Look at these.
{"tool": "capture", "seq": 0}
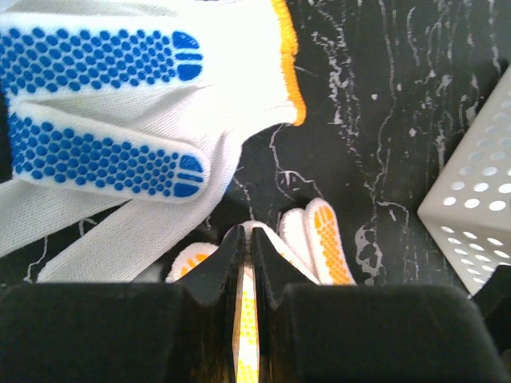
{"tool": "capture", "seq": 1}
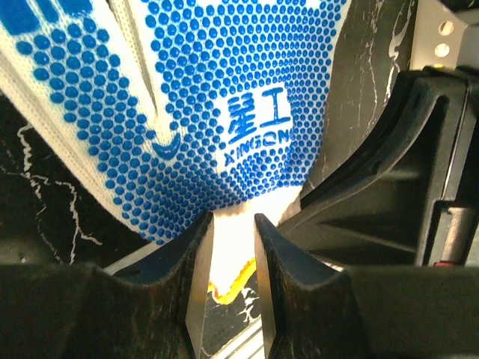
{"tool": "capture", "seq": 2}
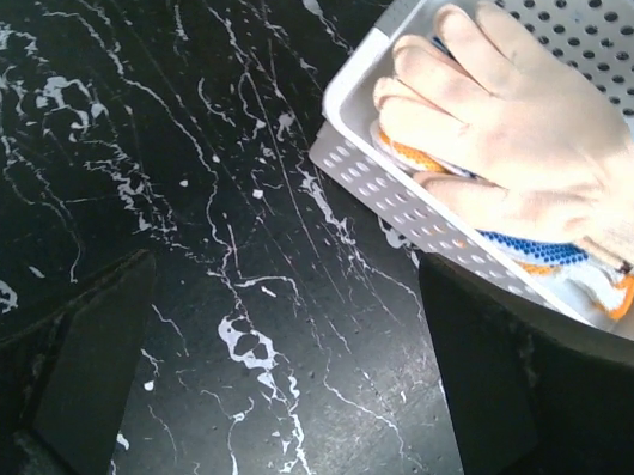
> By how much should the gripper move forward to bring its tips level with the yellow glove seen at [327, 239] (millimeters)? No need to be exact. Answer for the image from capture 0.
18mm
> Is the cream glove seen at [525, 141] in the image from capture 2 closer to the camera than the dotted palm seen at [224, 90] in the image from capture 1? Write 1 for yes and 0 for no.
0
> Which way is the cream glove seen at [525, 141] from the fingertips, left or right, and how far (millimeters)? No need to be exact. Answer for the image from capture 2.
right by 155mm
